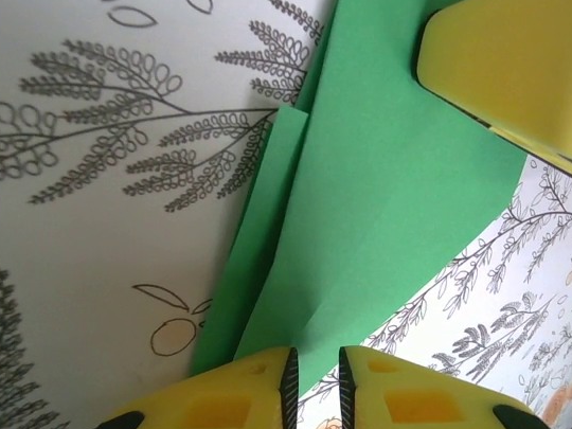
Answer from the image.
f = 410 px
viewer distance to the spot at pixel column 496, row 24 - 3 inches
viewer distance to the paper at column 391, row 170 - 4 inches
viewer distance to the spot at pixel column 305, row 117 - 3 inches
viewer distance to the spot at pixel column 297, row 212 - 3 inches
